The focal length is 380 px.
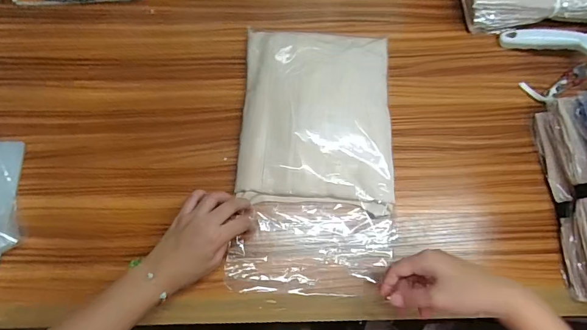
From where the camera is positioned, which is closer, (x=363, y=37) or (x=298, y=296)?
(x=298, y=296)

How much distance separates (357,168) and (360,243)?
0.101 m

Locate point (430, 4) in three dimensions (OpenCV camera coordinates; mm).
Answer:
(228, -266, 627)

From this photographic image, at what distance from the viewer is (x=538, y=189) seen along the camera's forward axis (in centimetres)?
53.0

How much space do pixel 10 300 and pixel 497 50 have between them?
2.529ft

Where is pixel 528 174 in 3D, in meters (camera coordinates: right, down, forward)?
(0.332, 0.013, 0.535)

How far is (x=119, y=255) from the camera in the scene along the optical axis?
52.0 cm

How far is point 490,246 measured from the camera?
1.677ft

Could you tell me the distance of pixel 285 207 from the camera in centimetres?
51.2

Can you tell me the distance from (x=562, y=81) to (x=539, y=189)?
181mm

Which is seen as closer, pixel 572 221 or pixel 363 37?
pixel 572 221

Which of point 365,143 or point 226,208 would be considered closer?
point 226,208

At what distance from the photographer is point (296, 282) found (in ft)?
1.593

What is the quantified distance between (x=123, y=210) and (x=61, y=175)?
0.307ft

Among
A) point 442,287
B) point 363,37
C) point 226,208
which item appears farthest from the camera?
point 363,37

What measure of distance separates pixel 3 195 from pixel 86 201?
0.102 m

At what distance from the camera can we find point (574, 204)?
0.487 metres

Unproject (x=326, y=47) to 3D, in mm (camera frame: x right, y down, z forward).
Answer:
(48, -170, 547)

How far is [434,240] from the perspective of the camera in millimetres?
506

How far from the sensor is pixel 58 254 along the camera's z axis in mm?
495

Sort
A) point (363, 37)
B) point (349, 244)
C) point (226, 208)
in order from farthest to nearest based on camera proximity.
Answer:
point (363, 37)
point (349, 244)
point (226, 208)

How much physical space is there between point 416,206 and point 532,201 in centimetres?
16.8

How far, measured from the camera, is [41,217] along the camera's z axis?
49.1cm
